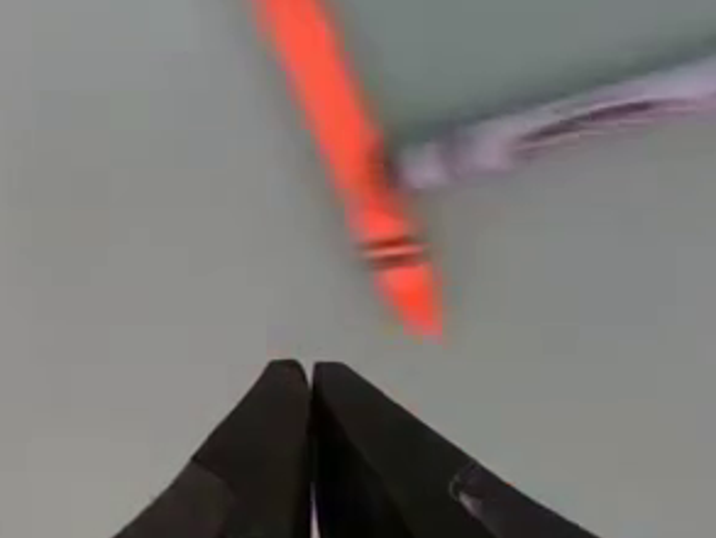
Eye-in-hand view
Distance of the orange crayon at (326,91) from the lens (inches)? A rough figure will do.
5
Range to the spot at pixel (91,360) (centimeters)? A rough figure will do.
15
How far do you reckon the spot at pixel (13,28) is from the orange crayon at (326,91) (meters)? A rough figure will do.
0.05
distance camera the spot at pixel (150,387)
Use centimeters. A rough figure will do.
15
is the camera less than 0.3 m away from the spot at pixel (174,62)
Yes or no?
yes
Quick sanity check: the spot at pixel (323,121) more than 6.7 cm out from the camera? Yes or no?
yes
